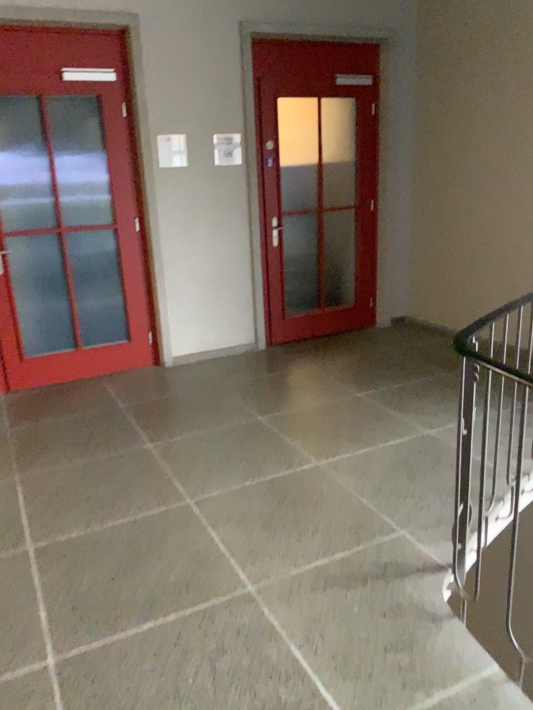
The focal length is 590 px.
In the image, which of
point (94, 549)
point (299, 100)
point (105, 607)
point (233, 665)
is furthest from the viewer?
point (299, 100)

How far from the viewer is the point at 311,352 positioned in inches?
189

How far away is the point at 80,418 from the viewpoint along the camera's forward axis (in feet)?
12.2

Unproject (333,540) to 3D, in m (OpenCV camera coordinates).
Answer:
(0.27, 0.78, 2.37)

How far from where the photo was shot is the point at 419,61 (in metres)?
4.99

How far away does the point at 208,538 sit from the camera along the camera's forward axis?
7.99ft

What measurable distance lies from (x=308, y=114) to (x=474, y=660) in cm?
410

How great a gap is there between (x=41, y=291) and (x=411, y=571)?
3145 mm

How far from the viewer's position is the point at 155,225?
14.3 ft

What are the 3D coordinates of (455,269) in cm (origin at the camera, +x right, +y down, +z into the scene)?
(155, -64, 482)

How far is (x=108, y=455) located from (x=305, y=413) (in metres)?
1.18

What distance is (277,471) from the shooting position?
294 cm

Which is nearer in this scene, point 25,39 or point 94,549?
point 94,549

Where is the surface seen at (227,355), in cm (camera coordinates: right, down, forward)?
(-31, 6, 478)

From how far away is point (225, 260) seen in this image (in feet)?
15.4

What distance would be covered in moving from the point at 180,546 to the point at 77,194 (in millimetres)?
2727

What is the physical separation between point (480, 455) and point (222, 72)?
361cm

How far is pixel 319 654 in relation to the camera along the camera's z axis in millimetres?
1816

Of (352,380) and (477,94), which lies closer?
(352,380)

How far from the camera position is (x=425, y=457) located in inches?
119

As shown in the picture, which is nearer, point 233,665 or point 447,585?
point 233,665

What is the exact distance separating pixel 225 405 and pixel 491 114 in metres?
2.86

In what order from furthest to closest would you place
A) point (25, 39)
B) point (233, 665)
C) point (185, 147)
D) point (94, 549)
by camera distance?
point (185, 147), point (25, 39), point (94, 549), point (233, 665)
